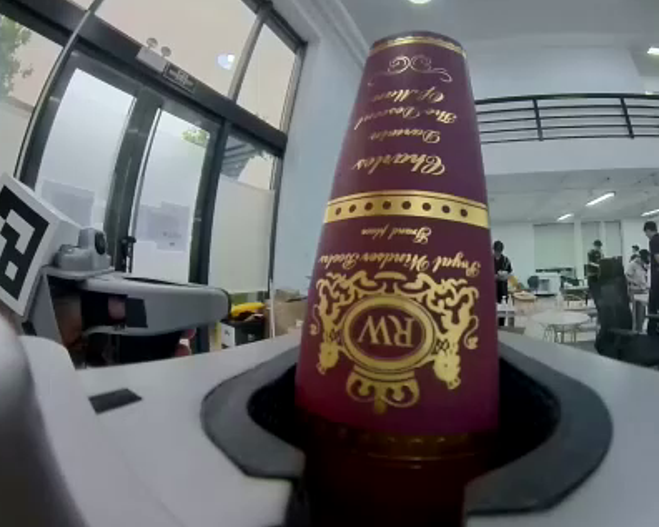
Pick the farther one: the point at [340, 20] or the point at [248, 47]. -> The point at [340, 20].
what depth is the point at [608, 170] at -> 6.4 ft.
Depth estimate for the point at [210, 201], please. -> 8.5 ft.
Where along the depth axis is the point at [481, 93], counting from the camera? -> 9.6 ft.
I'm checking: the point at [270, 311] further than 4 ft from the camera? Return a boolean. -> True
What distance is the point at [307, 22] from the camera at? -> 9.4 ft.
